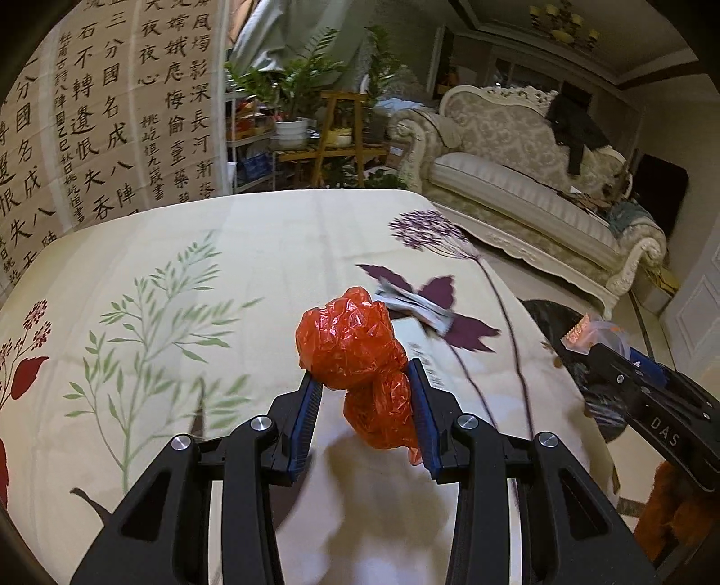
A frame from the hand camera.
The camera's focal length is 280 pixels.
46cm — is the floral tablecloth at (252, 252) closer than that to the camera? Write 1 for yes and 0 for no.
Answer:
1
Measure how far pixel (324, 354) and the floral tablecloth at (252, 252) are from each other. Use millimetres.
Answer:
About 216mm apart.
